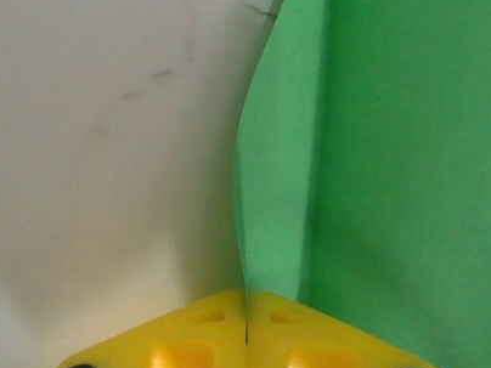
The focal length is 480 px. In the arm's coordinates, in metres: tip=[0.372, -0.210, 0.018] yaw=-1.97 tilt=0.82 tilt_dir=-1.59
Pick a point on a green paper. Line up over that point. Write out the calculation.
Green paper: at (434, 149)
Going straight down, the gripper lands at: (226, 305)
Offset right in the image ≈ 0.028 m
Offset up in the image ≈ 0.034 m
Image right, in the arm's axes = (cos(yaw), sin(yaw)) = (cos(-1.97), sin(-1.97)) = (-0.389, -0.921)
Image up, in the arm's axes = (-sin(yaw), cos(yaw)) = (0.921, -0.389)
Move = offset right * image right + offset up * image up = 0.028 * (-0.389, -0.921) + 0.034 * (0.921, -0.389) = (0.020, -0.039) m
Goal = tip + move = (0.372, -0.210) + (0.020, -0.039) = (0.392, -0.249) m
Distance to move = sqrt(0.020^2 + (-0.039)^2) = 0.044 m
Lined up already (within 0.02 m)? 0.044 >= 0.02, so no
